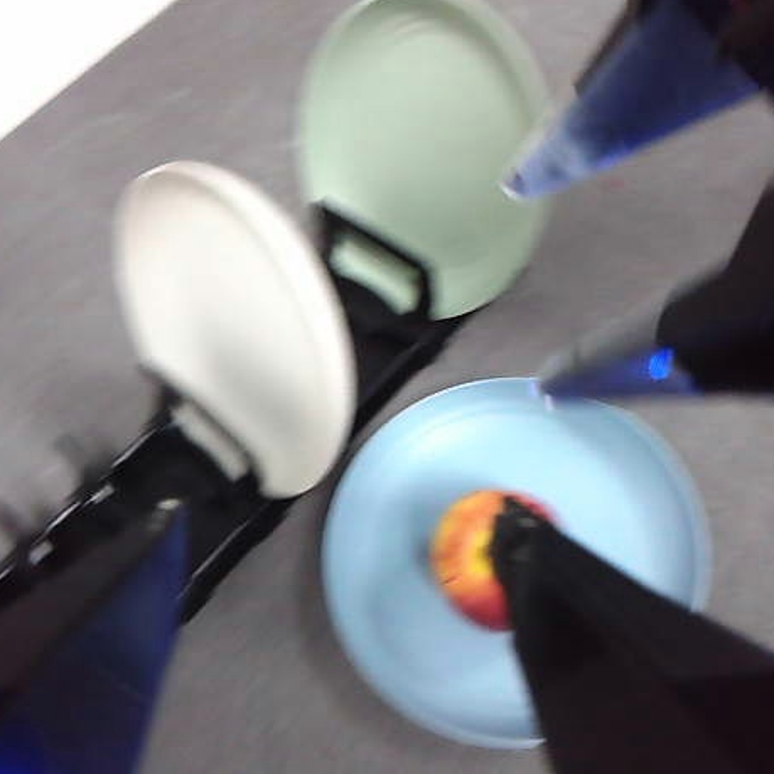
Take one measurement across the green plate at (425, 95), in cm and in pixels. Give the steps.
Actual span ~ 18.8 cm
Edge pixels: (327, 34), (538, 233)
Span in the image = sqrt((538 - 327)**2 + (233 - 34)**2) = 290 px
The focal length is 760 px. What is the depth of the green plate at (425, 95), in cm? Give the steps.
Distance = focal length * actual span / span in the image = 760 * 18.8 / 290 = 49.3 cm
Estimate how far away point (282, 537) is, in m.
0.487
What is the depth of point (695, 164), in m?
0.556
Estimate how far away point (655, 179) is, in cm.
55.7
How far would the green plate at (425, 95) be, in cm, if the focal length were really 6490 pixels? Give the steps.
Distance = focal length * actual span / span in the image = 6490 * 18.8 / 290 = 420.7 cm
